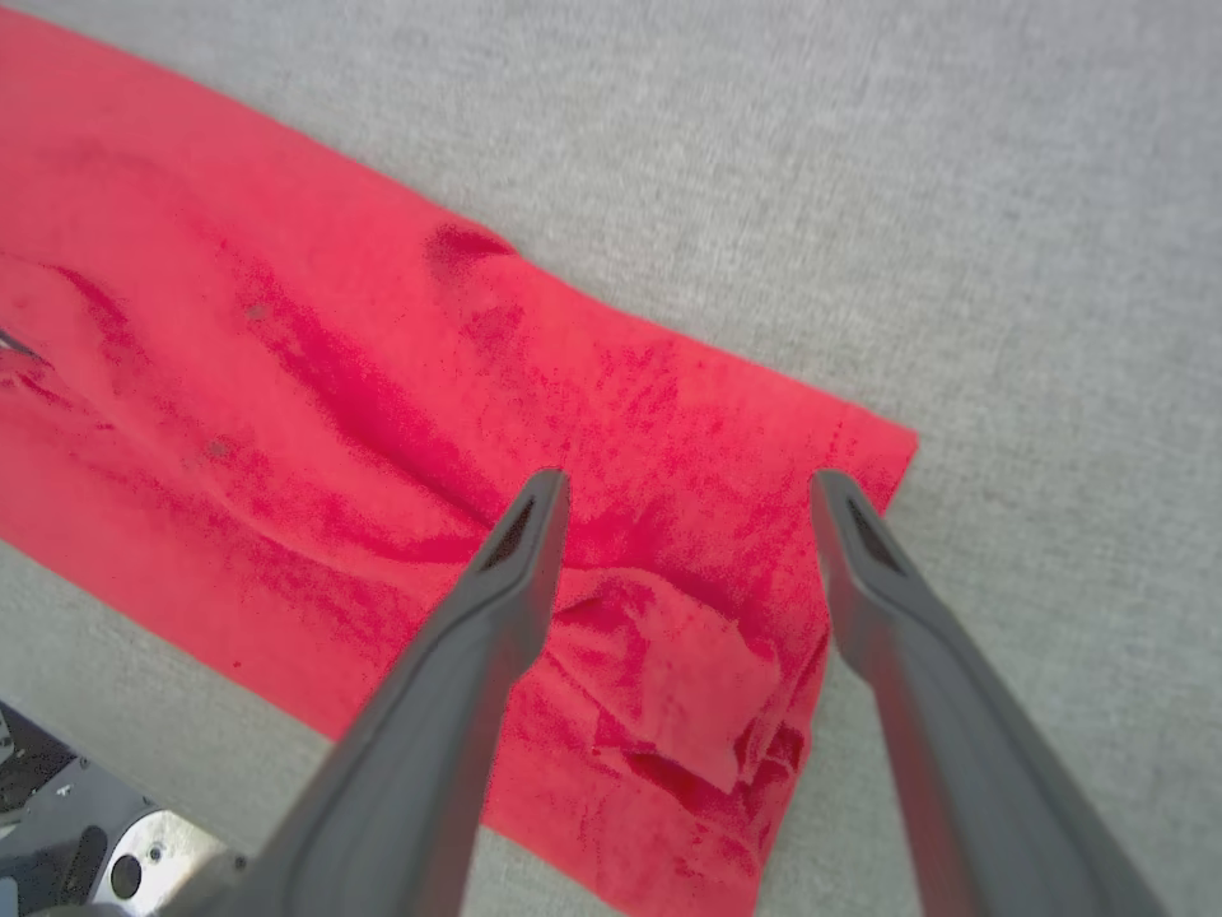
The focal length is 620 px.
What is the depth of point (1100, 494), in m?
0.141
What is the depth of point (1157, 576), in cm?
13.7
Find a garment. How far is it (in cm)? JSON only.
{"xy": [248, 381], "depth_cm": 16.6}
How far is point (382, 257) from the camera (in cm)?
16.3
